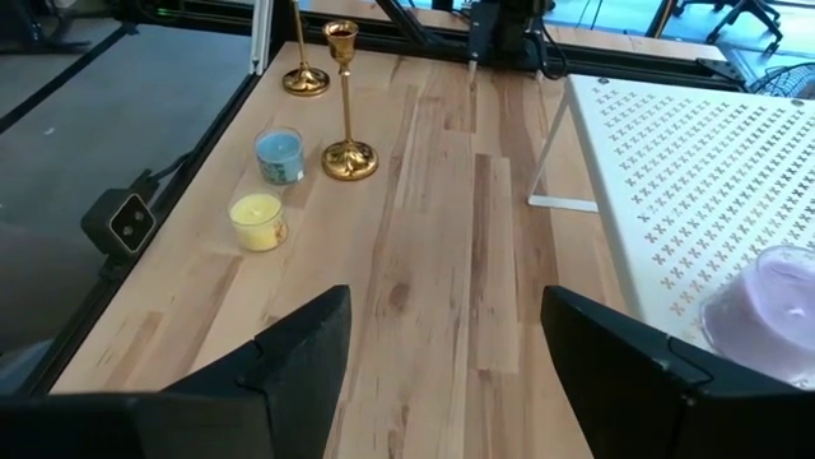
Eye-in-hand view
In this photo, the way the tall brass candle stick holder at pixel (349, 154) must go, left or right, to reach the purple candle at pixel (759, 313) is right.
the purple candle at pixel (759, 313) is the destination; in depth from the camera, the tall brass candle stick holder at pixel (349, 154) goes closer
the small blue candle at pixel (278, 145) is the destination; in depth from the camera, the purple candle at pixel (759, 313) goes farther
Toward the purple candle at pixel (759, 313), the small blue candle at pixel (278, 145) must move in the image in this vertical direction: down.
